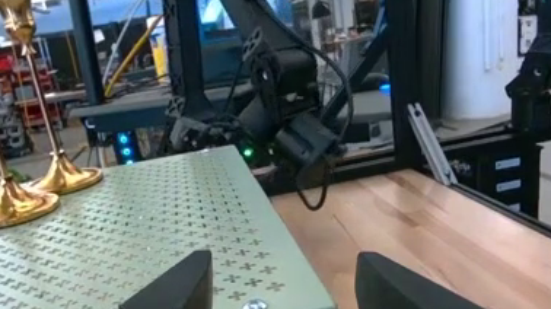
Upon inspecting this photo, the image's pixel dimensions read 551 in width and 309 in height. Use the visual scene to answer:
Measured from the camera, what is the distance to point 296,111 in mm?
562

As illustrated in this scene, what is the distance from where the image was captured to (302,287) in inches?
7.75

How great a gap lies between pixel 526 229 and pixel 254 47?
39.5cm

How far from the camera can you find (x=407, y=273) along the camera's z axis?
92 mm

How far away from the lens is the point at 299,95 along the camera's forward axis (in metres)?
0.55

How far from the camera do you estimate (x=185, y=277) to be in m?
0.09

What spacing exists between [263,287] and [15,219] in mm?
208

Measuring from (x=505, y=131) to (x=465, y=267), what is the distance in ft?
1.46

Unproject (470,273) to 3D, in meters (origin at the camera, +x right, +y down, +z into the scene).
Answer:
(0.208, 0.128, 0.511)

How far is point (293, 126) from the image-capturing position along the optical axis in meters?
0.56

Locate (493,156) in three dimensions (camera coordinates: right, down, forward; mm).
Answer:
(384, 5, 864)

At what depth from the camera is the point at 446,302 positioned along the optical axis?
0.257 feet

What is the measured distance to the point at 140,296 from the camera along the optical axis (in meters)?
0.08

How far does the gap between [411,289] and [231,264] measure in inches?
5.93

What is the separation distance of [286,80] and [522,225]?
0.35 m

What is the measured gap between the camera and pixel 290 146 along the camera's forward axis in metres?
0.57

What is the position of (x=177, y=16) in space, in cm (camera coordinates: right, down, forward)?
(-13.1, -18.1, 63.0)
